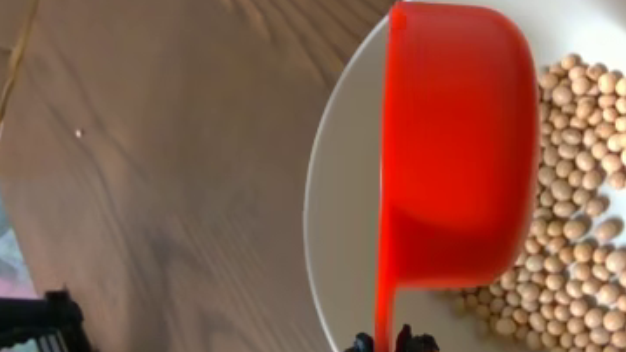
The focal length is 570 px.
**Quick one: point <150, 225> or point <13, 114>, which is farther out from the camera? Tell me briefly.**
Of point <13, 114> and point <150, 225>, the one sitting further away is point <13, 114>.

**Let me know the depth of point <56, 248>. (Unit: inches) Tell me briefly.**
In this image, the depth of point <56, 248> is roughly 27.8 inches.

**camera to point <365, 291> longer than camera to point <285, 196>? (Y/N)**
N

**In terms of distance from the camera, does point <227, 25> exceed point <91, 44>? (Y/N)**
N

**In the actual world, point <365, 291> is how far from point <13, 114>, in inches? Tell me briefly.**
The distance separating point <365, 291> and point <13, 114> is roughly 31.2 inches.

